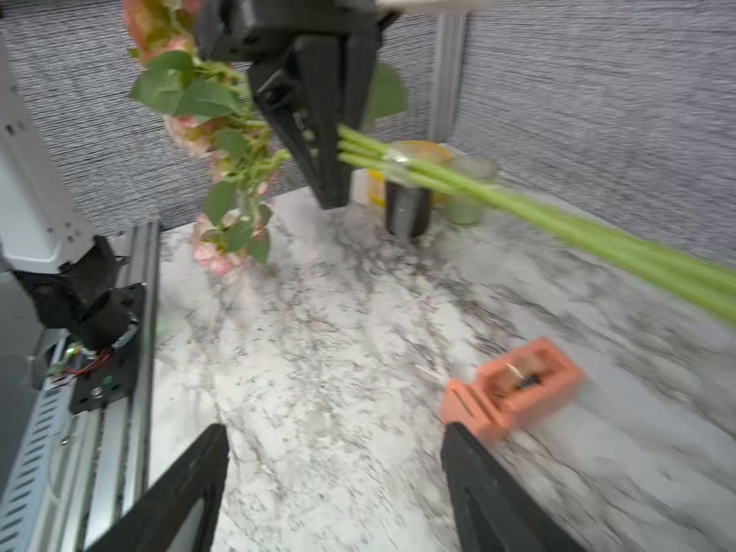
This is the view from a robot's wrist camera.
The true length of the orange dispenser, not its pixel size, is 129 mm.
The orange dispenser sits 279 mm from the camera.
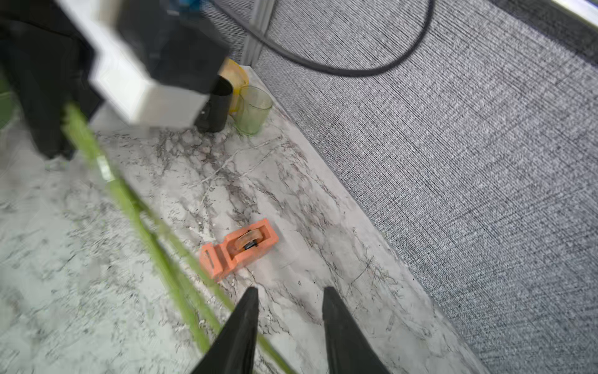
The green cup at (254, 103) sits 526 mm from the camera.
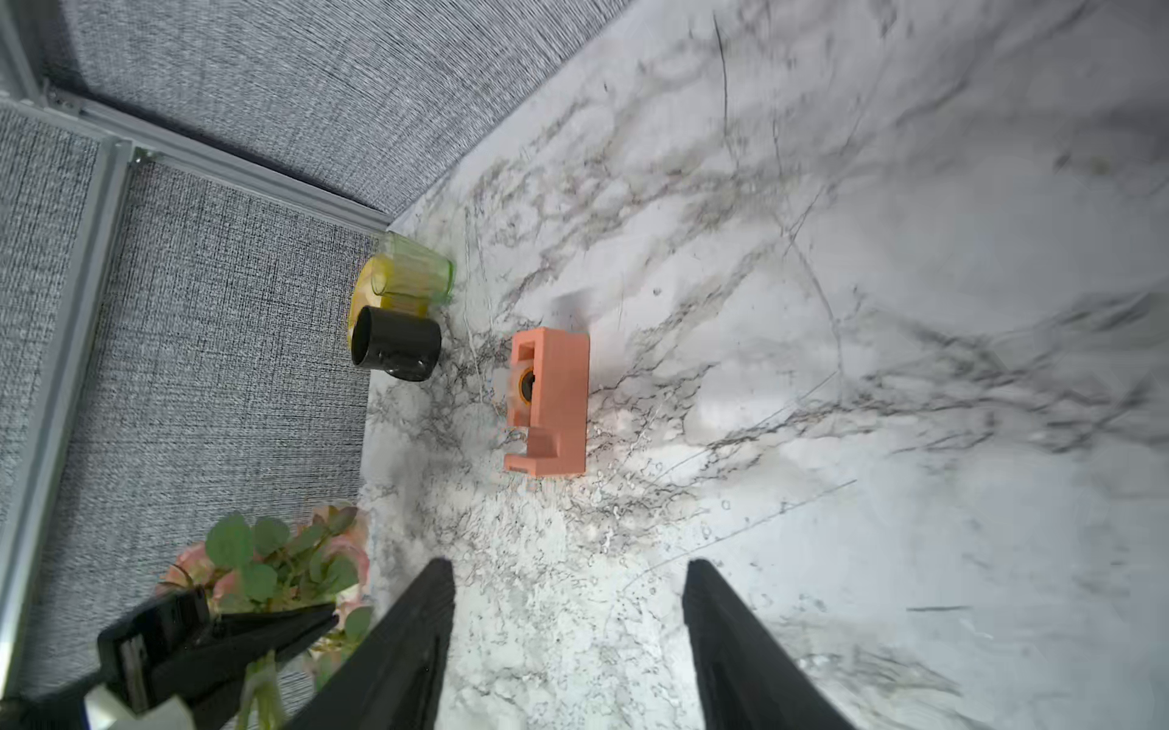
The orange dispenser sits 346 mm from the camera.
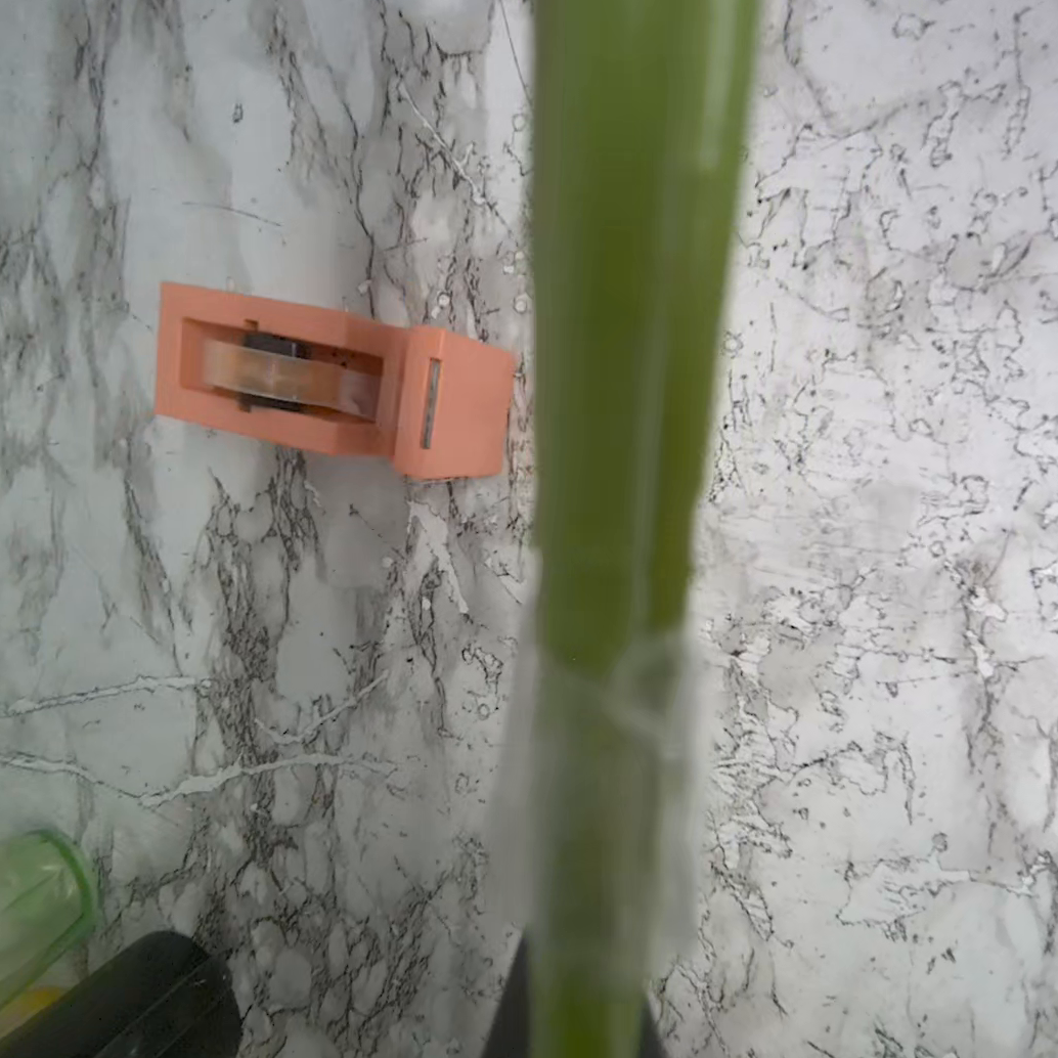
The orange tape dispenser sits 219 mm from the camera.
